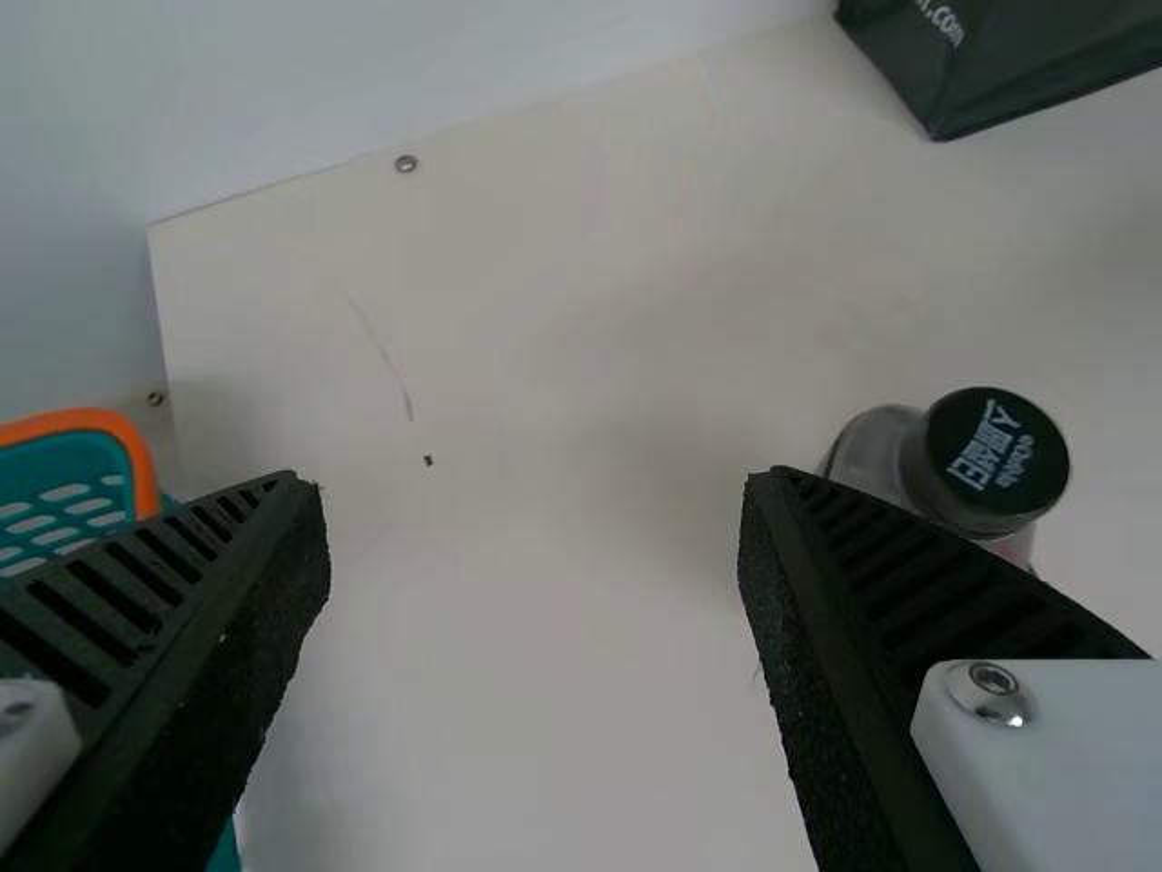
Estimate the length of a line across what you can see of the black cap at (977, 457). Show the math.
Physical span ≈ 3.6 cm
Edge pixels: (930, 410), (1036, 516)
Span in pixels = √((1036 − 930)² + (516 − 410)²) = 150 px
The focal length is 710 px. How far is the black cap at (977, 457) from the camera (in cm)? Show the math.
Depth = focal length × physical span ÷ span in pixels = 710 × 3.6 ÷ 150 = 17.0 cm
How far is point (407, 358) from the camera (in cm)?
39.8
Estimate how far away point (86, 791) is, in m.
0.062
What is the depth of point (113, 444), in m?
0.330
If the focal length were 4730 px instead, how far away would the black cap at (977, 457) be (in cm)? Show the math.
Depth = focal length × physical span ÷ span in pixels = 4730 × 3.6 ÷ 150 = 113.5 cm
